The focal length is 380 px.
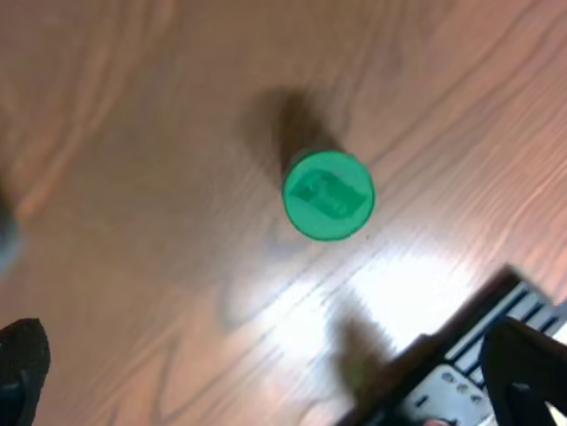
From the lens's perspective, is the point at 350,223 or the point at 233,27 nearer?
the point at 350,223

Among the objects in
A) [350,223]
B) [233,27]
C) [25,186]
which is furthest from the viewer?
[25,186]

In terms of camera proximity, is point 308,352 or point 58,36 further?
point 308,352

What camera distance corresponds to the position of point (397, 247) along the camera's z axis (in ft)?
1.20

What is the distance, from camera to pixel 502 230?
36.0 cm

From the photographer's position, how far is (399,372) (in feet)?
1.29

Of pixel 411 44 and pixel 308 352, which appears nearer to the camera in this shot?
pixel 411 44

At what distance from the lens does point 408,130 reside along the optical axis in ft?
1.12

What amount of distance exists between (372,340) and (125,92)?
333mm

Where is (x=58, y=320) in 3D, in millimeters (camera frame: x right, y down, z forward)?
(-233, 111, 388)

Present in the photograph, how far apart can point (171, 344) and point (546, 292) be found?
37.3 centimetres

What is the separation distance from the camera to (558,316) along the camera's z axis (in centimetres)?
36.4

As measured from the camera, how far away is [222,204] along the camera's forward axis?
358mm

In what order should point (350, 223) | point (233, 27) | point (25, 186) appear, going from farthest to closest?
point (25, 186) → point (233, 27) → point (350, 223)

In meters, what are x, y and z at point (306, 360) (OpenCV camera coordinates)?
(0.023, 0.150, 0.393)

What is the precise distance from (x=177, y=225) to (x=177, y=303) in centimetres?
8.1

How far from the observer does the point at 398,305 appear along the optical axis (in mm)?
378

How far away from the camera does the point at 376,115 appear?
1.113 ft

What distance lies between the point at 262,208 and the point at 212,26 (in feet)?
0.54

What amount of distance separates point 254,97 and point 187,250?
0.16m

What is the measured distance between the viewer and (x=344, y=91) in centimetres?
33.5

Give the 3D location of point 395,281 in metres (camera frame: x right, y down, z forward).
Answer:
(0.107, 0.065, 0.372)

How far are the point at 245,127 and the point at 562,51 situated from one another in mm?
276
